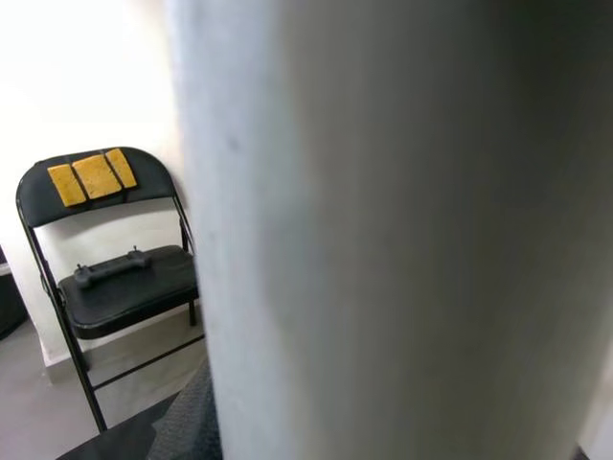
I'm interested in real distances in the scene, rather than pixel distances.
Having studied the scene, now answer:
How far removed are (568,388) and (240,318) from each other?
0.229ft

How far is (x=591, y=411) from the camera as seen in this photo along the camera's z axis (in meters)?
0.099

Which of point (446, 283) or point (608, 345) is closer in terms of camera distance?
point (446, 283)

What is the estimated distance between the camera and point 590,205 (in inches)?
1.69

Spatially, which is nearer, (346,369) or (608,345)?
(346,369)

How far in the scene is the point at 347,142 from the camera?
37 millimetres

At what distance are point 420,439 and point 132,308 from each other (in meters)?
1.054

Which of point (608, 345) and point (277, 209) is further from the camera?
point (608, 345)

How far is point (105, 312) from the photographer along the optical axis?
95.3 cm

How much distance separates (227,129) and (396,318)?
0.027 metres

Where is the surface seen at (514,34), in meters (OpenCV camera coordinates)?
(0.018, -0.017, 0.034)

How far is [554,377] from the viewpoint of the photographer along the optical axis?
2.15 inches

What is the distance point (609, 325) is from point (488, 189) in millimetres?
54

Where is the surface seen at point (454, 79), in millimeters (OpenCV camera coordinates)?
(13, -13, 34)

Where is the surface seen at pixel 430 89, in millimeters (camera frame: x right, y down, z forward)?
(11, -12, 34)

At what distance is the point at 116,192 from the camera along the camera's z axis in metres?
1.111

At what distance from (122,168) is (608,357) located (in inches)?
47.81

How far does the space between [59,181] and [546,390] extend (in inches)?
47.83

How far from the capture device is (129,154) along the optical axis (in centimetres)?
112.9

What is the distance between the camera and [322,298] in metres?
0.038

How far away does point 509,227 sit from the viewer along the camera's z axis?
0.039m
